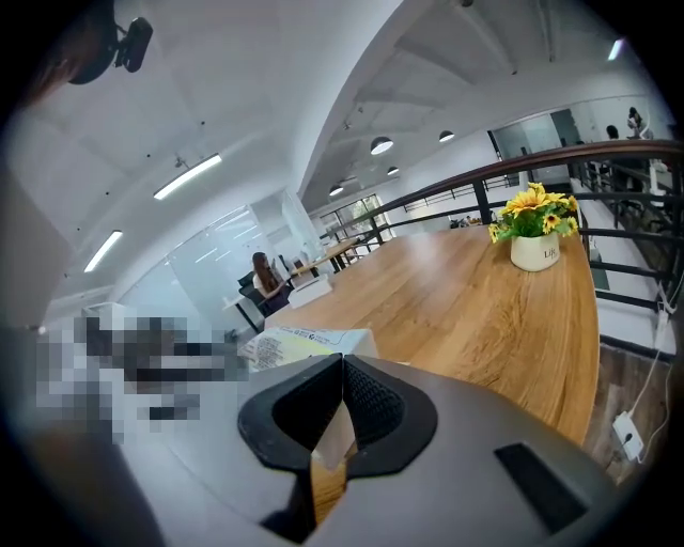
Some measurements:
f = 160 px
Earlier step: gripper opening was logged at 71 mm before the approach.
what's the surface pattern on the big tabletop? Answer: It has a visible wood grain.
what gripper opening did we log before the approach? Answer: The gripper opening was logged at 71 mm.
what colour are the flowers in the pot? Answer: yellow
Relative to the camera, is the spot at (305, 343) nearer than the point at (220, 172)? Answer: Yep
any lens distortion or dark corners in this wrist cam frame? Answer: Yes, it's a wide fisheye view with bent lines and dark corners.
